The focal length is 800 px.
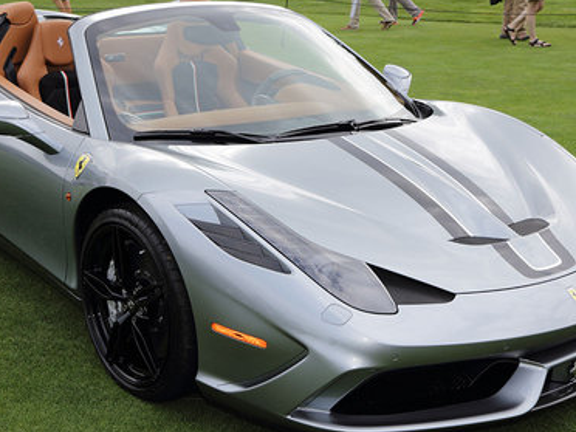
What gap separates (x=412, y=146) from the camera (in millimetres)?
3028

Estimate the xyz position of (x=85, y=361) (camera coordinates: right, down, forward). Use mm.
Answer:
(-759, 547, 2983)

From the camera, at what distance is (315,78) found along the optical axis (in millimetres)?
3511

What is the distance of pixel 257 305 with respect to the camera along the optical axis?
2.22m

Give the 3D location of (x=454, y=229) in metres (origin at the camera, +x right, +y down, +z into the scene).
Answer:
(0.52, 0.04, 2.52)

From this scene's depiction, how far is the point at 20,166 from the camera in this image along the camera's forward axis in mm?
3204

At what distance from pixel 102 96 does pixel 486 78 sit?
22.8 ft

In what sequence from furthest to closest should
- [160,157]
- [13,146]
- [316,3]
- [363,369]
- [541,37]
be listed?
[316,3], [541,37], [13,146], [160,157], [363,369]

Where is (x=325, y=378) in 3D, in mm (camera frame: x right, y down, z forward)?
(101, 432, 2132)

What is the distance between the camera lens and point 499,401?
88.7 inches

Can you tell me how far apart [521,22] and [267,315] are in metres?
11.2

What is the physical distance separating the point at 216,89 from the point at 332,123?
1.68ft

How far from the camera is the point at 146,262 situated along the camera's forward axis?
8.63ft

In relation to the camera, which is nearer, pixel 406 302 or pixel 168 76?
pixel 406 302

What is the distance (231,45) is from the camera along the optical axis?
360cm

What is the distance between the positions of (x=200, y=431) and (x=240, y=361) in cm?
40

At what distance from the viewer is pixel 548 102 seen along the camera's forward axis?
7792mm

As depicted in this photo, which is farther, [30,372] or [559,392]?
[30,372]

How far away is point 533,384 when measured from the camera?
226 cm

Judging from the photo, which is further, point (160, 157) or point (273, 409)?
point (160, 157)

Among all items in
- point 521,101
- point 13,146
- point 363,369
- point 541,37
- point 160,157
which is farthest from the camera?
point 541,37

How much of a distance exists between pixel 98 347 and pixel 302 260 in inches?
40.6

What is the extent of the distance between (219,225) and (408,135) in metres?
1.05
